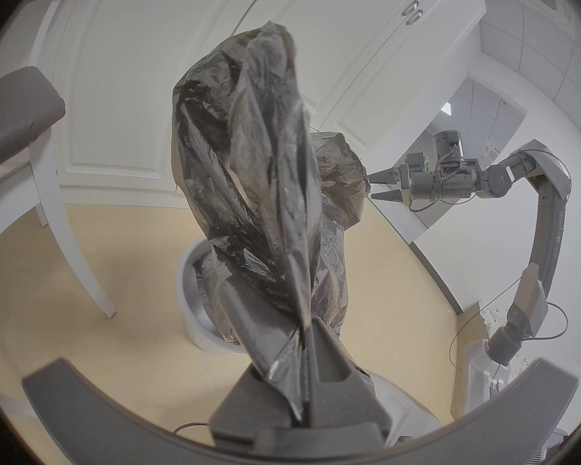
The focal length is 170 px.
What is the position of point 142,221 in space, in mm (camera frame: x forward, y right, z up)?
(463, -479, 32)

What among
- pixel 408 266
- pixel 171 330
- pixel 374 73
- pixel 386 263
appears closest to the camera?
pixel 171 330

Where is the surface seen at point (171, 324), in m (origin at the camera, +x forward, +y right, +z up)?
(0.347, -0.289, -0.224)

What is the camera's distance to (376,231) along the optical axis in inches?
62.58

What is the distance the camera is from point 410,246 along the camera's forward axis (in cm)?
193.4

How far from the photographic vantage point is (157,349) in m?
0.29

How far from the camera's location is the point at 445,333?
3.253ft

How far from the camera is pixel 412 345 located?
28.55 inches

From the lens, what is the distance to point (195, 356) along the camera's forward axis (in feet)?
1.08

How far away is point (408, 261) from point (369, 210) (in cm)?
75.7

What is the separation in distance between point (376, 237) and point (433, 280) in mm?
1070

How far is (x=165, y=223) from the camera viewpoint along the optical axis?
20.15 inches

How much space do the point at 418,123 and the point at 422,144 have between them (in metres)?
3.77

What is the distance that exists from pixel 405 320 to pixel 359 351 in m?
0.51

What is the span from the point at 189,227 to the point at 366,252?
43.06 inches

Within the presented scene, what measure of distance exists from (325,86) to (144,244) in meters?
0.73

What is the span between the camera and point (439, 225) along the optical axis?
1.69 metres

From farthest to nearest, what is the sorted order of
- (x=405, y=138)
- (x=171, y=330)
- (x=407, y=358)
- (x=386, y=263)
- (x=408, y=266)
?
1. (x=405, y=138)
2. (x=408, y=266)
3. (x=386, y=263)
4. (x=407, y=358)
5. (x=171, y=330)

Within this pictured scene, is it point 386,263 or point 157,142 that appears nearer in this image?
point 157,142

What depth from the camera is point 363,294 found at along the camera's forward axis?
0.82m

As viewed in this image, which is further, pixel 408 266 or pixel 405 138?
pixel 405 138

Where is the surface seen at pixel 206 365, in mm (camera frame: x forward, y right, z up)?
(329, -200, -313)

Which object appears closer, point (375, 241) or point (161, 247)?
point (161, 247)
